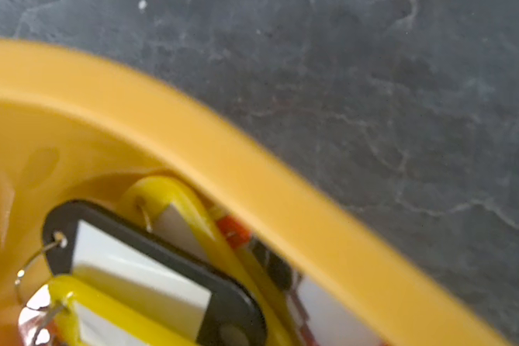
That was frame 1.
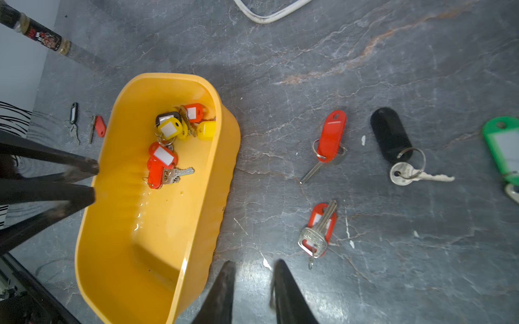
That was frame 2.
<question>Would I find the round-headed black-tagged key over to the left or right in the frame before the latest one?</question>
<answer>left</answer>
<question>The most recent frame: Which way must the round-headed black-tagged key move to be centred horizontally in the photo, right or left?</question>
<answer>left</answer>
